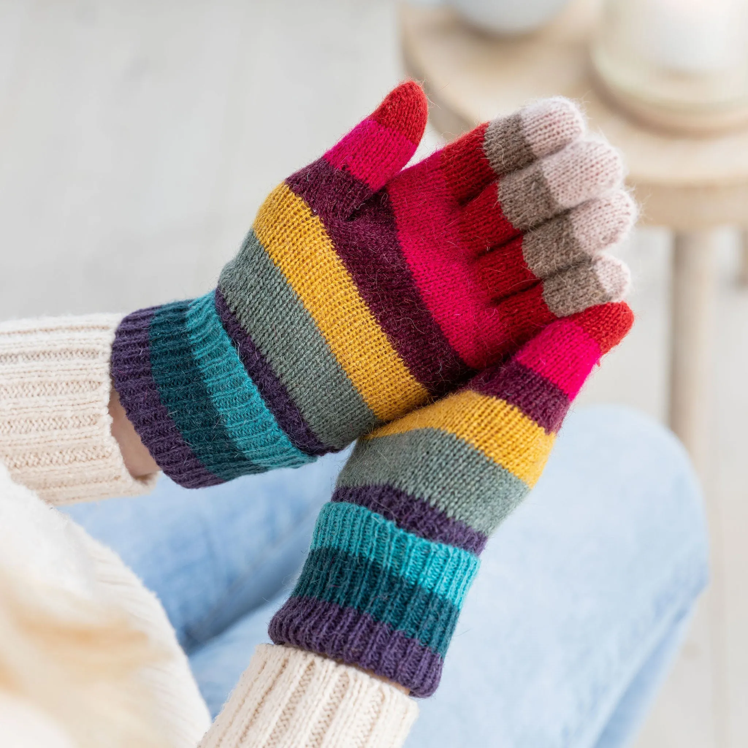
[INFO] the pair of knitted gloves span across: 17 cm
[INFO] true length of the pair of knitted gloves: 28 cm
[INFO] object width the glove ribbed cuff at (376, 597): 7 cm
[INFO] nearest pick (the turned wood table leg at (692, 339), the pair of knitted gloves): The pair of knitted gloves
